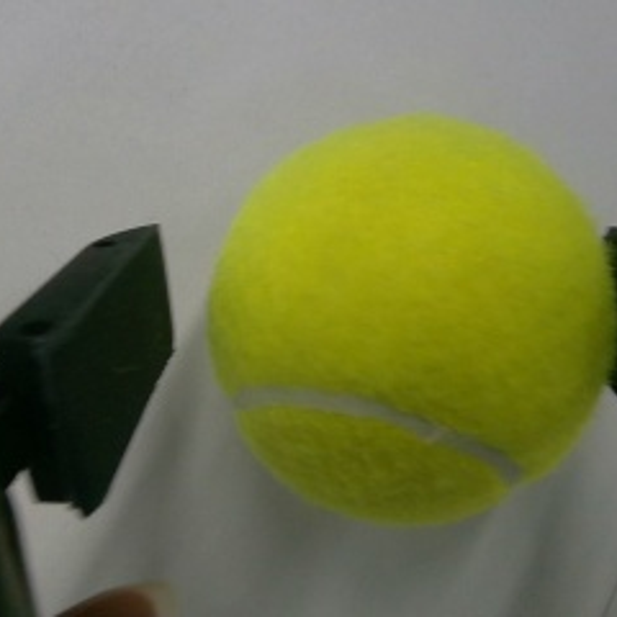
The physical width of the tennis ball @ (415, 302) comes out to 52 mm.
